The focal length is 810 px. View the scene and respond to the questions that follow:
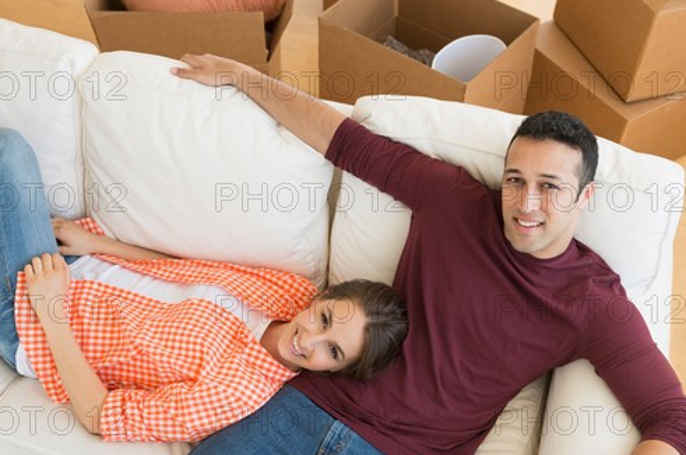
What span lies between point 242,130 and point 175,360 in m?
0.49

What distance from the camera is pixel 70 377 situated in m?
1.57

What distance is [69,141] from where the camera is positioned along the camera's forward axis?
6.01ft

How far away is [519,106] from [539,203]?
87 centimetres

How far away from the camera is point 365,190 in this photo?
170cm

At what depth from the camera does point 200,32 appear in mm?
2193

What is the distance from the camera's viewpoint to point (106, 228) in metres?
1.87

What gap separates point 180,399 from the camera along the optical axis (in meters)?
1.52

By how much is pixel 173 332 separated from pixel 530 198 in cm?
74

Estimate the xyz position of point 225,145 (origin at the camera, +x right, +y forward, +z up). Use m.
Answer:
(-0.25, 1.70, 0.17)

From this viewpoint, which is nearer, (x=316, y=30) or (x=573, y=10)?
(x=573, y=10)

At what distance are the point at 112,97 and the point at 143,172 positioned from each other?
17 cm

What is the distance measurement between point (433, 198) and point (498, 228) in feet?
0.46

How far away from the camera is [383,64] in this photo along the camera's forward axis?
81.5 inches

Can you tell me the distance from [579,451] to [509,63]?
106 cm

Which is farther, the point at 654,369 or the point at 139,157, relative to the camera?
the point at 139,157

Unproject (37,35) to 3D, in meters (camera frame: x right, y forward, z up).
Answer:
(-0.69, 1.83, 0.43)

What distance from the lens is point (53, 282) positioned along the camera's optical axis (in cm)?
167

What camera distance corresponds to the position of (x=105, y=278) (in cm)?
178

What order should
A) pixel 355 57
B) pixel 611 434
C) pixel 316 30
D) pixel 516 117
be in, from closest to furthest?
pixel 611 434 < pixel 516 117 < pixel 355 57 < pixel 316 30

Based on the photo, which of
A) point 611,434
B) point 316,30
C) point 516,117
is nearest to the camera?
point 611,434

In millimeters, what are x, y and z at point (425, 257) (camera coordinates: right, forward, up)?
(162, 1591, -59)

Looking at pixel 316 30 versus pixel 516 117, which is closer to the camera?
pixel 516 117
